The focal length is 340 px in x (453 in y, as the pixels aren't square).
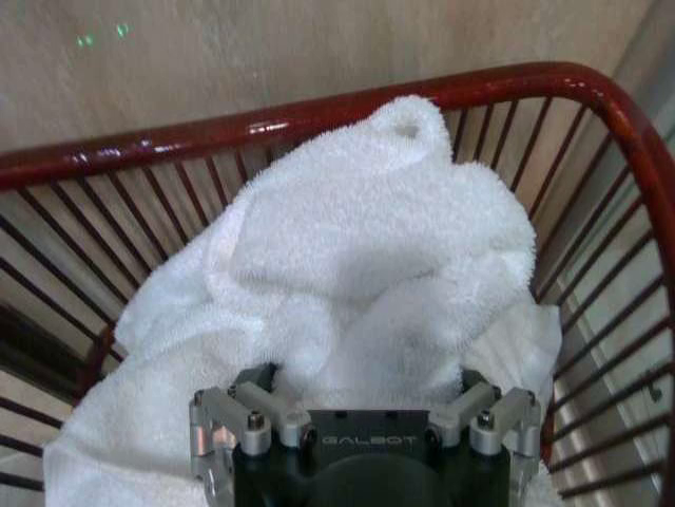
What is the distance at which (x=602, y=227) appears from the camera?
0.887ft

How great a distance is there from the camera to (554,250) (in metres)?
0.314

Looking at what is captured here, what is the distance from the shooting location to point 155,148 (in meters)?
0.192

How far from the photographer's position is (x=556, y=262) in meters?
0.319

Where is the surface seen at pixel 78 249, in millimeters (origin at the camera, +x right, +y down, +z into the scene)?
(-183, -4, 234)

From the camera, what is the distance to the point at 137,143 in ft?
0.629

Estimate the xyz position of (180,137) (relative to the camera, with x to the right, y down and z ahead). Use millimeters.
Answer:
(-91, -50, 193)

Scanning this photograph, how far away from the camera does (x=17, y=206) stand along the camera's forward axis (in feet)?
0.687

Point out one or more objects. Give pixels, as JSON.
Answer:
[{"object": "towel", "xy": [359, 275]}]

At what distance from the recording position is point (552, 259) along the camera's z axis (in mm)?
319

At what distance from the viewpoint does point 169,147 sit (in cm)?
19.3
